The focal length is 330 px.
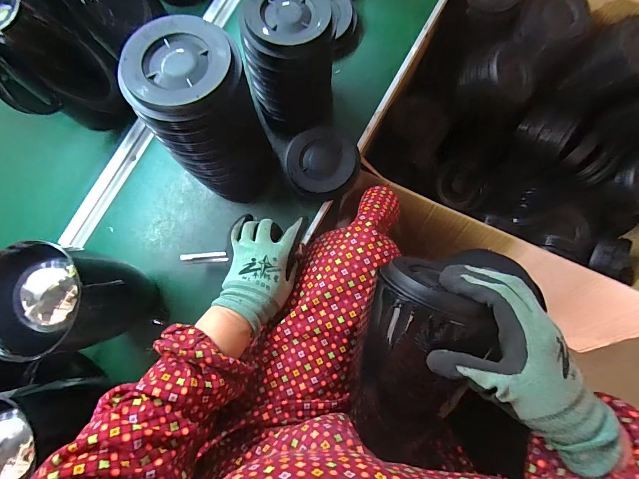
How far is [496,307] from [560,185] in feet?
1.846

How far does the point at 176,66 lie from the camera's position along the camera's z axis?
0.334 meters

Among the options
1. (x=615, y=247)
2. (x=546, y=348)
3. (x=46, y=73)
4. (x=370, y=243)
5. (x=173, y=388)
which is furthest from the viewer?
(x=615, y=247)

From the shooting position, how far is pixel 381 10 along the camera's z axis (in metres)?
0.598

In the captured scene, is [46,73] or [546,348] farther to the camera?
[46,73]

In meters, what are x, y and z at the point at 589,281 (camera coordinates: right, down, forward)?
(0.429, 0.067, 0.514)

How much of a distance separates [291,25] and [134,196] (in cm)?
38.2

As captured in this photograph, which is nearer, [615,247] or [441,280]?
[441,280]

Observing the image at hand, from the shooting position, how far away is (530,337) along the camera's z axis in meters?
0.255

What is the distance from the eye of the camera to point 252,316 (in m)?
0.376

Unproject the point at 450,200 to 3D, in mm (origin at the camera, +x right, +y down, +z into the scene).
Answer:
(318, -92, 787)

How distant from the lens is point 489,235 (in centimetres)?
53.5

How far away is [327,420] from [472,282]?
0.668 feet

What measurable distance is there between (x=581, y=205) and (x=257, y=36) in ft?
2.389

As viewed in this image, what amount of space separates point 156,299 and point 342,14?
56.7 cm

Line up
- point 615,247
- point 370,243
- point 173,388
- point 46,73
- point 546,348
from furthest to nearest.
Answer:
point 615,247 > point 46,73 > point 370,243 > point 173,388 > point 546,348

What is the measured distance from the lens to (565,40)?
60.1 centimetres

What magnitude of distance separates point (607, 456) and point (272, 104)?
0.546 metres

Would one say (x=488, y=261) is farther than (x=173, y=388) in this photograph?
Yes

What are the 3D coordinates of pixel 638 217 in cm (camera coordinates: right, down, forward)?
(69.8, -4.8, 70.8)

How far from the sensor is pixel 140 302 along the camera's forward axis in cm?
52.0

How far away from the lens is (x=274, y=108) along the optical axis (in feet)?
1.707

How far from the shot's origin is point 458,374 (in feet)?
0.851
